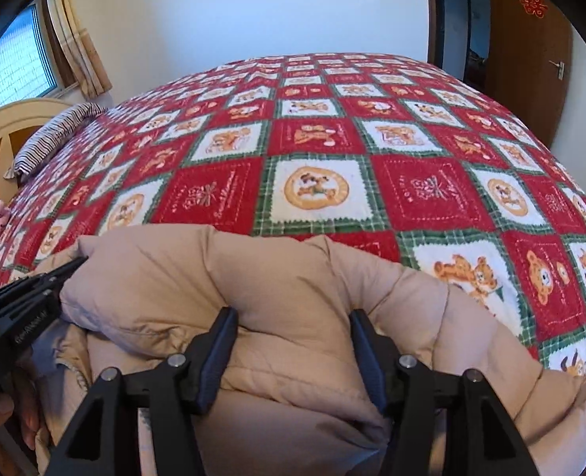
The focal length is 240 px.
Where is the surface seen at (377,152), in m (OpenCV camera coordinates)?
(0.082, -0.083, 0.215)

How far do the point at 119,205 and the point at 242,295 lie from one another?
8.45 inches

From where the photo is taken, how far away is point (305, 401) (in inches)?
2.78

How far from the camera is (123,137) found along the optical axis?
0.393 m

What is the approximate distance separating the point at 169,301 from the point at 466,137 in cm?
35.8

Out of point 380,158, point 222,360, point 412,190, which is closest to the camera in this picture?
point 222,360

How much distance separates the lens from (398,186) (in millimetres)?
181

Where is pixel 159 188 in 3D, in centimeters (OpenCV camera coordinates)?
(-13.6, -5.2, 21.8)

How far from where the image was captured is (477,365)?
75 millimetres

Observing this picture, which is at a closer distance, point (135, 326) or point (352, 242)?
point (135, 326)

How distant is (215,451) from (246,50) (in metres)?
1.981

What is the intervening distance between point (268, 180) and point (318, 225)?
2.60 inches

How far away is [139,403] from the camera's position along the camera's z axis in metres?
0.054

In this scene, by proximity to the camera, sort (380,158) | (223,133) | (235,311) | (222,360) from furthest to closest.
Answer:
(223,133) > (380,158) > (235,311) > (222,360)

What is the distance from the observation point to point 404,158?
0.677 feet

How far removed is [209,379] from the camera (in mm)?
67

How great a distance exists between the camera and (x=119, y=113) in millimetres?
679

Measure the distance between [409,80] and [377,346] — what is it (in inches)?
22.09

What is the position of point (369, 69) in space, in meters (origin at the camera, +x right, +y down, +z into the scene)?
(0.195, -0.432, 0.486)

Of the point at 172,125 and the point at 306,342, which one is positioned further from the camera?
the point at 172,125

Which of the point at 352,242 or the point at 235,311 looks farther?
the point at 352,242

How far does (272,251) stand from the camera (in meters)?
0.109

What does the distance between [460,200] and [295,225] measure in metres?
0.139
